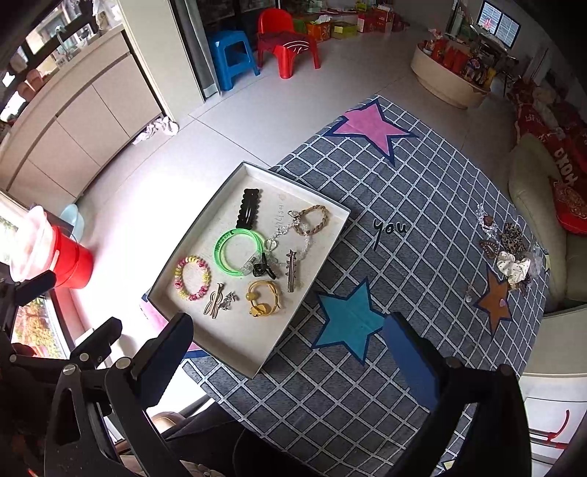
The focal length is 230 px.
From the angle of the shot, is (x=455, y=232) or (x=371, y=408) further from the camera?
(x=455, y=232)

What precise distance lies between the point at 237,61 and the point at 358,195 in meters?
1.648

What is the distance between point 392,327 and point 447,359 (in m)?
0.034

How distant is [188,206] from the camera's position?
1.045 metres

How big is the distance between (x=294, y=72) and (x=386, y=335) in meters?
1.949

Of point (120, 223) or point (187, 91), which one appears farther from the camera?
point (187, 91)

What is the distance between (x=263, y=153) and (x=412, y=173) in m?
0.892

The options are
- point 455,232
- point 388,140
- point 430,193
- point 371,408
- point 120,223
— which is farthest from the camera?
point 120,223

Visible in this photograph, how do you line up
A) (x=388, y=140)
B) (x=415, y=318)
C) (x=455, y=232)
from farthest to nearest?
(x=388, y=140) > (x=455, y=232) > (x=415, y=318)

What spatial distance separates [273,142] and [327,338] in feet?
3.639

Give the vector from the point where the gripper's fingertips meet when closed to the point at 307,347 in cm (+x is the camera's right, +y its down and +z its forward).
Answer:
(2.9, 10.8, 18.4)

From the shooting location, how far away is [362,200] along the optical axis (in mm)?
384

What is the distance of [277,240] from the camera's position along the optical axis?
361mm

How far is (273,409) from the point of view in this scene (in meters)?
0.283

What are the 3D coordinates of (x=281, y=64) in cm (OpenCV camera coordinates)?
(-4.6, -137.8, 124.8)

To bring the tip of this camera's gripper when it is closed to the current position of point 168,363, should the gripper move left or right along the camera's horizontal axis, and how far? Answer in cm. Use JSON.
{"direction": "left", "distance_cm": 5.3}

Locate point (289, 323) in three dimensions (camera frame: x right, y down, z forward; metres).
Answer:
(0.002, 0.098, 0.293)

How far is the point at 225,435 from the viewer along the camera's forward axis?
0.268 meters

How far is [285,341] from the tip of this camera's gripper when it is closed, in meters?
0.213

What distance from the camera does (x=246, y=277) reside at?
34.4 cm

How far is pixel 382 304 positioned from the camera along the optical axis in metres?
0.328

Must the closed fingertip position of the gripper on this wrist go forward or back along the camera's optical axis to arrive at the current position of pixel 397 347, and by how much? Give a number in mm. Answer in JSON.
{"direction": "back", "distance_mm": 41}

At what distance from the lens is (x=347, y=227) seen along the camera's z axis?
14.51 inches

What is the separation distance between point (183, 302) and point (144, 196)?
41.56 inches

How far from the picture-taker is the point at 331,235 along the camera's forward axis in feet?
1.187

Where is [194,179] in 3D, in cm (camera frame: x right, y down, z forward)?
(-49.3, -37.9, 109.2)
